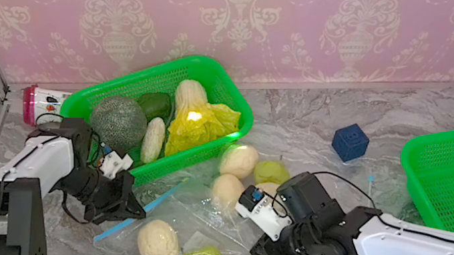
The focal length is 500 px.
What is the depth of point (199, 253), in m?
0.87
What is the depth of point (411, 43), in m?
1.16
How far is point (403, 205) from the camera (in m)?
1.02
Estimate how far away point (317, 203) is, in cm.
72.5
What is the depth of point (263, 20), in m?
1.11
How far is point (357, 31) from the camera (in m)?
1.13
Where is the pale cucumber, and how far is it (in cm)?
(153, 139), 107.2 cm
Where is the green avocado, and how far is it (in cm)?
(161, 105), 111.6 cm
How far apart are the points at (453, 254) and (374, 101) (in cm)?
71.6
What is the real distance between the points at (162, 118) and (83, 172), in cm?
32.3
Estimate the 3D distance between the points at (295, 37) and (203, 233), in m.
0.51
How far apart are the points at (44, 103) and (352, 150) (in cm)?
68.1
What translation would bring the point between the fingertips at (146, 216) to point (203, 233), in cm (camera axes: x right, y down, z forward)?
10.8, 2.8, -1.7
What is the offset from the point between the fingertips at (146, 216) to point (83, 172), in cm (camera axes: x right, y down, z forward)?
-9.1, -9.3, -11.3
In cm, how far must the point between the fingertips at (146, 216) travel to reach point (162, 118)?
26.1
